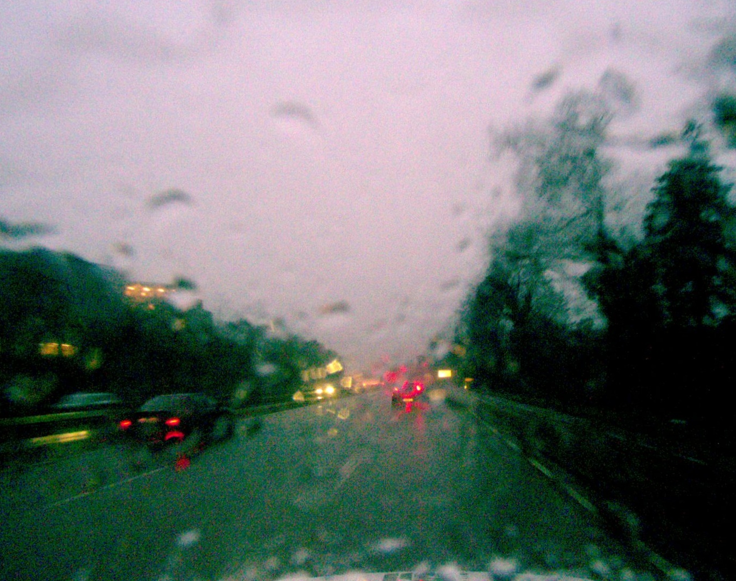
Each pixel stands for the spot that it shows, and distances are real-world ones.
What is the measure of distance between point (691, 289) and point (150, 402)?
34913 millimetres

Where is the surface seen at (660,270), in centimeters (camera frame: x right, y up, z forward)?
(1778, 125, 3055)

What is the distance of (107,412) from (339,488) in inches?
291

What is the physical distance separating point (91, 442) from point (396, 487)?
27.1ft

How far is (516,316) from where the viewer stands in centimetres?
6272

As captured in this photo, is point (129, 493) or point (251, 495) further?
point (129, 493)

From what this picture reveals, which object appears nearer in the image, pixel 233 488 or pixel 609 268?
pixel 233 488

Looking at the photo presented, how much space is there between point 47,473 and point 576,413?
65.5 feet

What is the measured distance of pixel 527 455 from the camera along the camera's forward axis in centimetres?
961

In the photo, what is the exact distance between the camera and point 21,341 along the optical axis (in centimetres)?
4233

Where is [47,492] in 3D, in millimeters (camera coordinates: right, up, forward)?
(-4797, -3030, 8043)

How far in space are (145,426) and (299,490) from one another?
669cm

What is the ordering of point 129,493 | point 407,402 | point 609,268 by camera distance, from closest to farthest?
point 129,493
point 407,402
point 609,268

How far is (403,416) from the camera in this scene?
2550cm

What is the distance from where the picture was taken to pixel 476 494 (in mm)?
6313

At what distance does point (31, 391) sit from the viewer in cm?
4035

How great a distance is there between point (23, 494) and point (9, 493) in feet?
0.96

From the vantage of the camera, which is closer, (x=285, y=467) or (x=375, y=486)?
(x=375, y=486)

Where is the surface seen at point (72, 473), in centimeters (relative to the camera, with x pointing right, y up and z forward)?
(-540, -335, 983)

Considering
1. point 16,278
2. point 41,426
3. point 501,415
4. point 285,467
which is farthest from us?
point 16,278

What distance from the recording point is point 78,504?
23.3ft

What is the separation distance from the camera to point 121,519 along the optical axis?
5915 mm

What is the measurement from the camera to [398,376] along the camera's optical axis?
2590 cm
